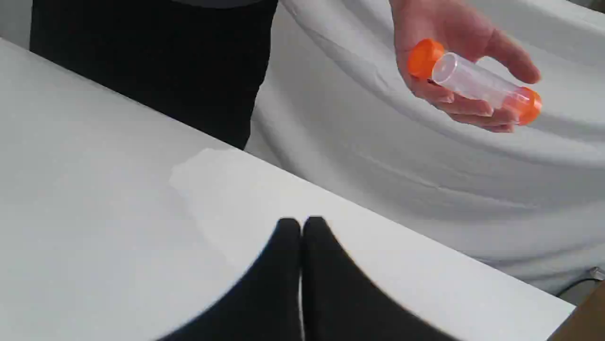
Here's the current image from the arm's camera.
Prompt: How far does the spot at (551,272) lie from the point of view of this shot, in mm? Return JSON.
Response: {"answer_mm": 1422}

Prompt: For this image, determine the depth of the spot at (358,86). Report lengths in mm. Return JSON.
Response: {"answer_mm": 1170}

Prompt: Is the camera more than 900mm away from the spot at (358,186)? Return JSON.
Response: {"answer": true}

